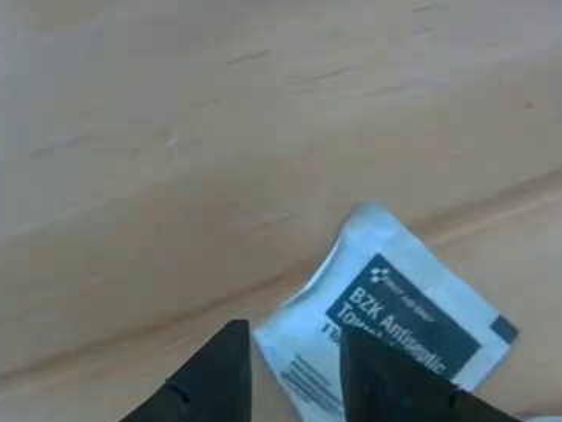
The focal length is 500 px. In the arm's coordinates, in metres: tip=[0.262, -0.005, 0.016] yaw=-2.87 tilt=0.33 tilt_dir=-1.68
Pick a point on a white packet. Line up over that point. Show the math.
White packet: at (383, 289)
Going straight down, the gripper lands at: (288, 330)
Error right in the image ≈ 0.024 m
Error up in the image ≈ 0.010 m
Image right, in the arm's axes = (cos(yaw), sin(yaw)) = (cos(-2.87), sin(-2.87)) = (-0.963, -0.268)
Image up, in the arm's axes = (-sin(yaw), cos(yaw)) = (0.268, -0.963)
Move = error right * image right + error up * image up = 0.024 * (-0.963, -0.268) + 0.010 * (0.268, -0.963) = (-0.020, -0.016) m
Target = tip + move = (0.262, -0.005) + (-0.020, -0.016) = (0.242, -0.021) m
Distance to move = sqrt((-0.020)^2 + (-0.016)^2) = 0.026 m
Already lined up (within 0.02 m)? 0.026 >= 0.02, so no
